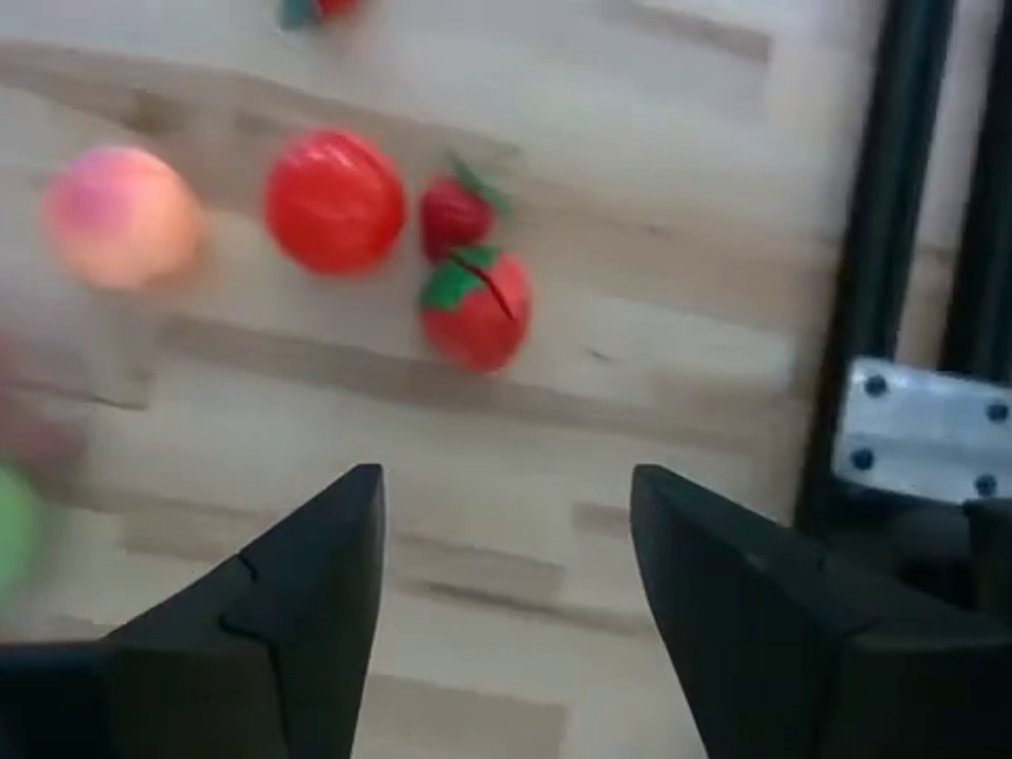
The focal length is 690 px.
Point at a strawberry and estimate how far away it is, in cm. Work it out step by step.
Pixel: (460, 207)
Endpoints: (423, 253), (482, 181)
Size in pixels = sqrt((482 - 423)^2 + (253 - 181)^2) = 93 px
Real size: about 3.7 cm
Distance from the camera = focal length * real size / size in pixels = 690 * 3.7 / 93 = 27.5 cm
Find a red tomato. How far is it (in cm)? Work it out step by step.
Pixel: (334, 186)
Endpoints: (336, 131), (336, 273)
Size in pixels = 273 - 131 = 142 px
Real size: about 5.3 cm
Distance from the camera = focal length * real size / size in pixels = 690 * 5.3 / 142 = 25.8 cm
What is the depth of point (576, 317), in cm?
29.6
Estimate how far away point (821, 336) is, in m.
0.303
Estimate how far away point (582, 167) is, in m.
0.298
